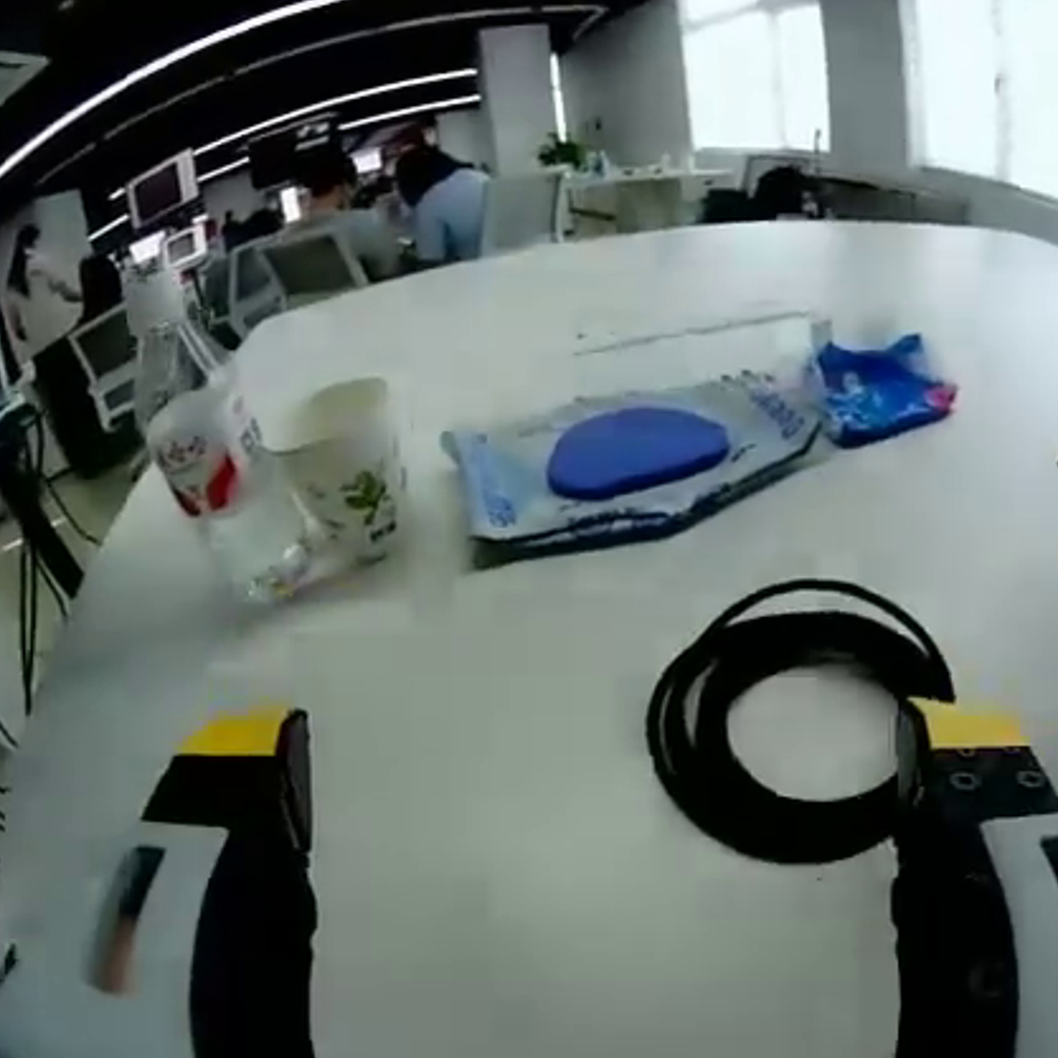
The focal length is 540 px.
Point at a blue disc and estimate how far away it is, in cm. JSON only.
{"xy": [640, 457], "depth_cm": 30.3}
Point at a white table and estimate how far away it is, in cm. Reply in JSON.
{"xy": [483, 701], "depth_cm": 19.9}
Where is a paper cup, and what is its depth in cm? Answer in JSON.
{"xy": [338, 465], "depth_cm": 23.2}
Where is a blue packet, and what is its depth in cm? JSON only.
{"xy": [884, 386], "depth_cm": 34.6}
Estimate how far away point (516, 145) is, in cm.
471.2
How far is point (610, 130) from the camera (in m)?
4.925
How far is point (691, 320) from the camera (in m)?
0.529
